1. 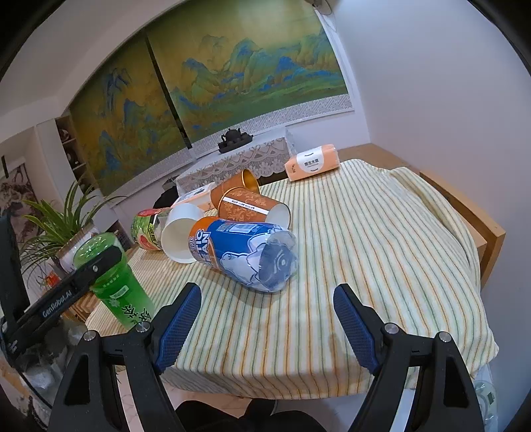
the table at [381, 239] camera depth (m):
0.20
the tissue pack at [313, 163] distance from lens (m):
0.39
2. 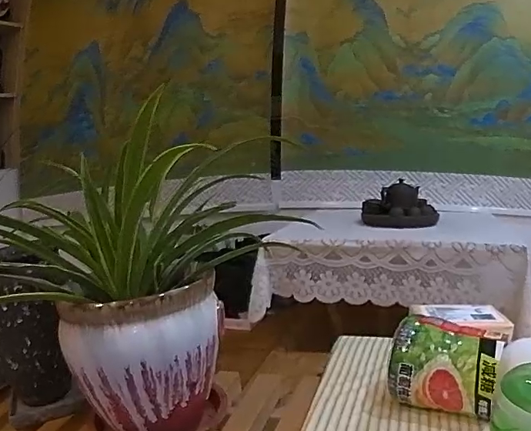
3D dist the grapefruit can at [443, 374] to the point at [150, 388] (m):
0.25
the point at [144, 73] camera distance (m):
2.10
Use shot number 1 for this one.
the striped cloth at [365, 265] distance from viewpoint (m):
0.18
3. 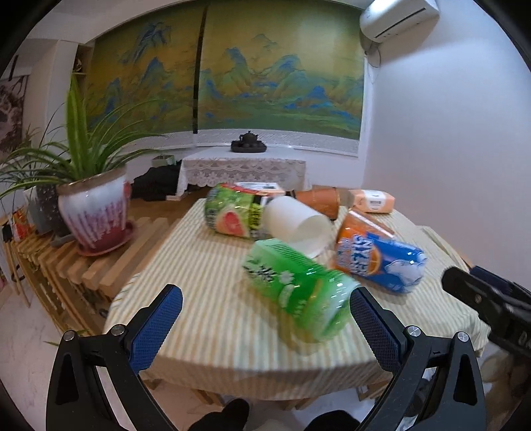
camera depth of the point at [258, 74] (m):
1.39
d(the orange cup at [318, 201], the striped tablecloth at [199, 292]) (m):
0.28
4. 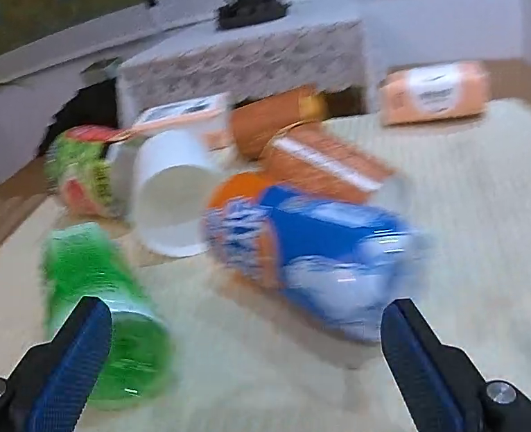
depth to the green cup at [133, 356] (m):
0.20
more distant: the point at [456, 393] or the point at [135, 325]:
point at [135, 325]
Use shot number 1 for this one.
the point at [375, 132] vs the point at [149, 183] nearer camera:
point at [375, 132]
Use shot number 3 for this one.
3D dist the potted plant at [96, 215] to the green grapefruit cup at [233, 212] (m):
0.24
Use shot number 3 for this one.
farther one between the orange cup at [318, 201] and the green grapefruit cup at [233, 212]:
orange cup
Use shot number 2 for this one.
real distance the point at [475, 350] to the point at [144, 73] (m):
2.06
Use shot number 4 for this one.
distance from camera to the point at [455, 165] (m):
0.35
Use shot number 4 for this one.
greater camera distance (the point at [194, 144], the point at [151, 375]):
point at [194, 144]
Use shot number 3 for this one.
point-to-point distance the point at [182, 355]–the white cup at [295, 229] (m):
0.20
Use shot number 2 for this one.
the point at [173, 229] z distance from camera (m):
0.44
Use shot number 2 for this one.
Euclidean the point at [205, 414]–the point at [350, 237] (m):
0.87
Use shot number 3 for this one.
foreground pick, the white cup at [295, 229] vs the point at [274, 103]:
white cup at [295, 229]
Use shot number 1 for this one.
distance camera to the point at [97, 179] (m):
1.90
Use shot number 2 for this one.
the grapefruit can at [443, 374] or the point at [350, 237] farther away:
point at [350, 237]
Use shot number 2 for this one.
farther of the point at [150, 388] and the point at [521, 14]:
point at [521, 14]
